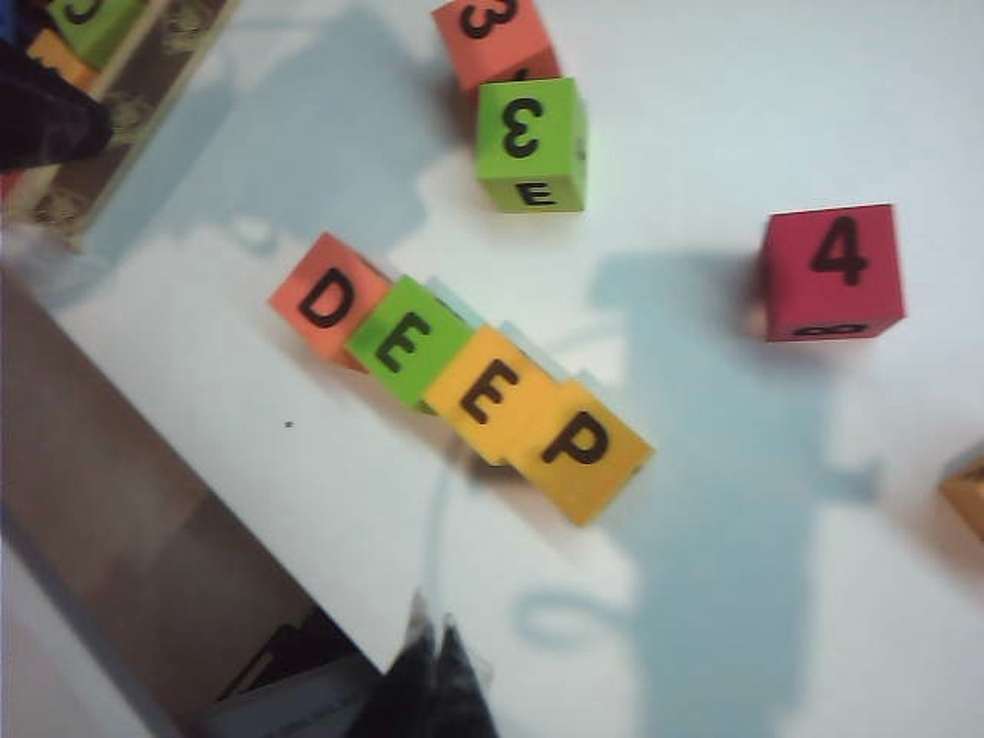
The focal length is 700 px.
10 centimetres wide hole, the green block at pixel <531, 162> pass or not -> Yes
